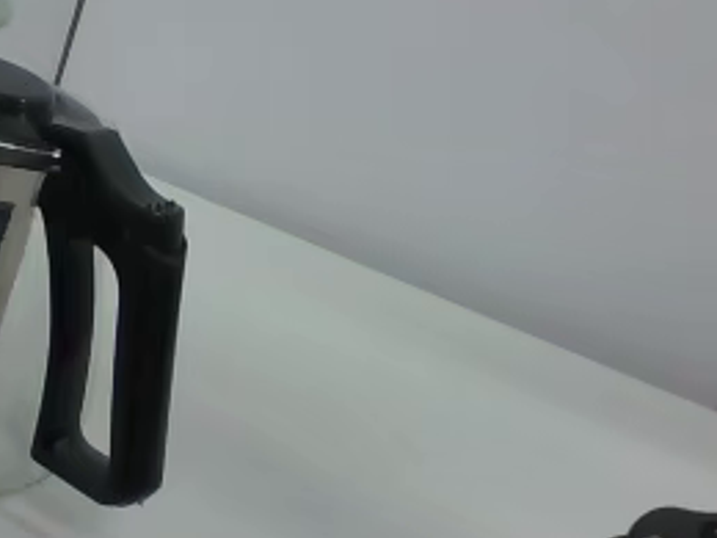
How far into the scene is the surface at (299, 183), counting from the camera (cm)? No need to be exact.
Approximately 90 cm

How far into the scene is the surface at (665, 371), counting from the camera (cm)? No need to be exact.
Approximately 89 cm

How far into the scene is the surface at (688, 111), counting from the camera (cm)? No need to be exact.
Approximately 86 cm

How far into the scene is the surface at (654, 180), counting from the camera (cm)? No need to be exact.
Approximately 87 cm

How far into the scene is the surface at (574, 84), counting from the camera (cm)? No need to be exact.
Approximately 86 cm

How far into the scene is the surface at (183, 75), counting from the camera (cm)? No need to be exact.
Approximately 90 cm

